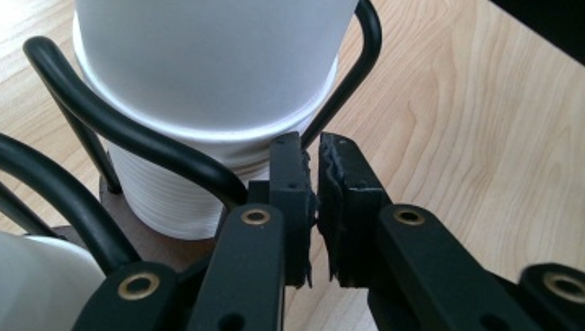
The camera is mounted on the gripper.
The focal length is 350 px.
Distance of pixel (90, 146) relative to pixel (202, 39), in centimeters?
9.2 centimeters
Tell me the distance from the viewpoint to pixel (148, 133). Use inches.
3.0 inches
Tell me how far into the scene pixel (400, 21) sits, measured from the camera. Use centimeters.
32.3 centimeters
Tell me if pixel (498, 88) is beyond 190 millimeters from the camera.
yes
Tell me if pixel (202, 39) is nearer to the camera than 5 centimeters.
no
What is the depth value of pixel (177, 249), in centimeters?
17.6 centimeters
